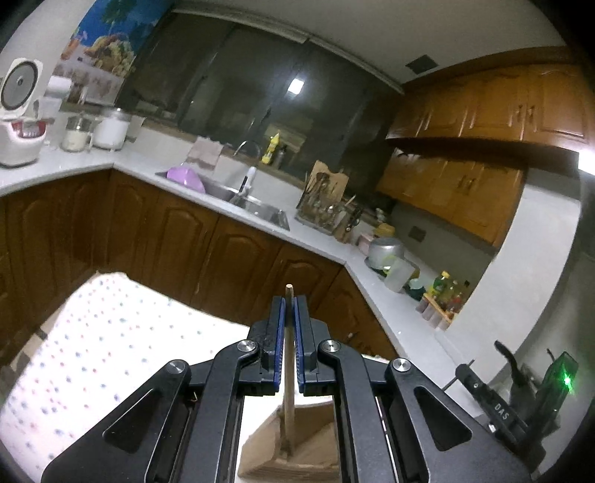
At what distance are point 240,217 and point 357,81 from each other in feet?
5.119

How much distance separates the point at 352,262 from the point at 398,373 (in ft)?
4.087

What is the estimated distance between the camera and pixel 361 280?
1039 mm

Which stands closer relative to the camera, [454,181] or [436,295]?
[454,181]

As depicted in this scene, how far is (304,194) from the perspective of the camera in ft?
4.823

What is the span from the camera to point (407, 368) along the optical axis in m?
0.062

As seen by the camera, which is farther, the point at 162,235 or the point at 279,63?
the point at 279,63

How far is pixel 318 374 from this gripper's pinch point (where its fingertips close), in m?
0.063

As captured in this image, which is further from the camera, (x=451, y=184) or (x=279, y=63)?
(x=279, y=63)

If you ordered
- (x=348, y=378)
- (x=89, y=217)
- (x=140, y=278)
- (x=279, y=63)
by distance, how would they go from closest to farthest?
(x=348, y=378) < (x=89, y=217) < (x=140, y=278) < (x=279, y=63)

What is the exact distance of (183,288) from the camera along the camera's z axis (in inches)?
48.66

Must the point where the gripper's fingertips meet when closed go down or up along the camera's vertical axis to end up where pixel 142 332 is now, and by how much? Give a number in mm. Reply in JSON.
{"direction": "down", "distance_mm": 128}

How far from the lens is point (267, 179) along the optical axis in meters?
1.588

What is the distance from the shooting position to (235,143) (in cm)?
162.8

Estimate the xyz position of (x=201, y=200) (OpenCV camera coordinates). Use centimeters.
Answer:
(-41.6, -21.5, 106.4)

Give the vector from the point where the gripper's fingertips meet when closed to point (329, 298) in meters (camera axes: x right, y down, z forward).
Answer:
(0.242, 0.272, 1.119)

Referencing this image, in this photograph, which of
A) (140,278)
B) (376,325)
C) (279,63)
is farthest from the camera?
(279,63)

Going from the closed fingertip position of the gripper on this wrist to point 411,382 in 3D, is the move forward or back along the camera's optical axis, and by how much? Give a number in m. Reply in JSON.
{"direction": "back", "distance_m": 0.075}

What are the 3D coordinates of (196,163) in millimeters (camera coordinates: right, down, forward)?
(-646, -581, 1496)

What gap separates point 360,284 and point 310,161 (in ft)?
3.637

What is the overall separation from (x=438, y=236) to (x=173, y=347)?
5.076ft

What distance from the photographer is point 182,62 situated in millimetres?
1333

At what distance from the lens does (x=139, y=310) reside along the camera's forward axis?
37.7cm

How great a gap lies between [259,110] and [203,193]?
0.872m

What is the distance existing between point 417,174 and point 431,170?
0.131 metres

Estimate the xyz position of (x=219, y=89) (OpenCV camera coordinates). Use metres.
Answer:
(-0.532, -1.240, 1.483)

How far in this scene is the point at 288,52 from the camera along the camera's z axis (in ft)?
4.624
